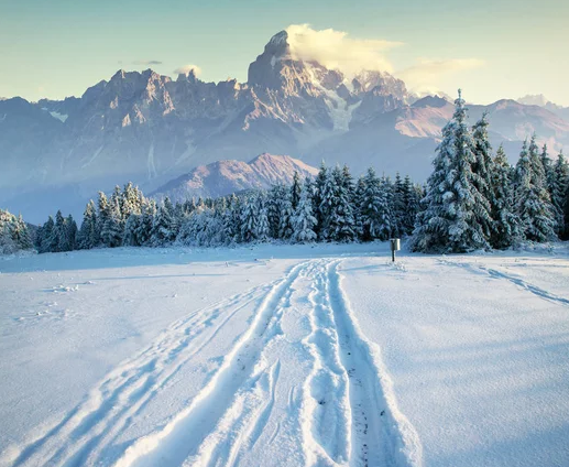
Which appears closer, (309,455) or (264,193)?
(309,455)

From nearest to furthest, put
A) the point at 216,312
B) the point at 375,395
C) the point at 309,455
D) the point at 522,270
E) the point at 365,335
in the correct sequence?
the point at 309,455
the point at 375,395
the point at 365,335
the point at 216,312
the point at 522,270

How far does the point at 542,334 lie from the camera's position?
5.22 metres

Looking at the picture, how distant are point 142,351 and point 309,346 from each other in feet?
9.47

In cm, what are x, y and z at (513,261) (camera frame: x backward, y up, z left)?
(-1269, -113, -930)

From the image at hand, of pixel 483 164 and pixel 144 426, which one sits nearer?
pixel 144 426

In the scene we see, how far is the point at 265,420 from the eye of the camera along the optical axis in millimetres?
3535

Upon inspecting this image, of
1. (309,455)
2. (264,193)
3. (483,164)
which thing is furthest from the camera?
(264,193)

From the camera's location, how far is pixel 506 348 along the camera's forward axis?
4.82 meters

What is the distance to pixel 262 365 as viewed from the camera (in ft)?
15.7

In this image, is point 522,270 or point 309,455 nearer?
point 309,455

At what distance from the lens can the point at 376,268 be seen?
42.7 ft

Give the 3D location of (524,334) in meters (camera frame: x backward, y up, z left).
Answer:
(-5.28, -1.68, -4.03)

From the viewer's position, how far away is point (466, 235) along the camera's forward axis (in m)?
19.2

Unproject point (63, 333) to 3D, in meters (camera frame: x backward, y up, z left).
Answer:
(-6.45, -2.03, 4.52)

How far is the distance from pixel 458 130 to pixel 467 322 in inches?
712

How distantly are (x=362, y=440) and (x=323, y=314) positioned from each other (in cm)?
396

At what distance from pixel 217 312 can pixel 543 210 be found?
29354 millimetres

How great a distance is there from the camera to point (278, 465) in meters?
2.92

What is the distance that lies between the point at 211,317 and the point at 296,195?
3674cm

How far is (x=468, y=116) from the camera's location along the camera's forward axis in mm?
19709

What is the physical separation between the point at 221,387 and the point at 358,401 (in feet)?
5.94

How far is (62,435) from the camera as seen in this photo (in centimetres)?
336
